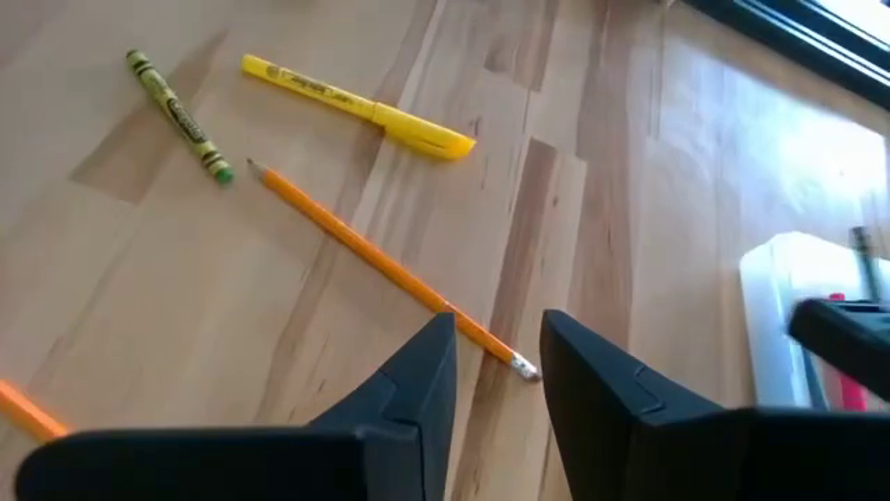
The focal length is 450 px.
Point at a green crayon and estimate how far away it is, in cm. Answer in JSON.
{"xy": [156, 85], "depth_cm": 22.2}
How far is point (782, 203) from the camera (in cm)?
35.8
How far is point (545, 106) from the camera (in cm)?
30.9
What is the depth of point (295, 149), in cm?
23.9
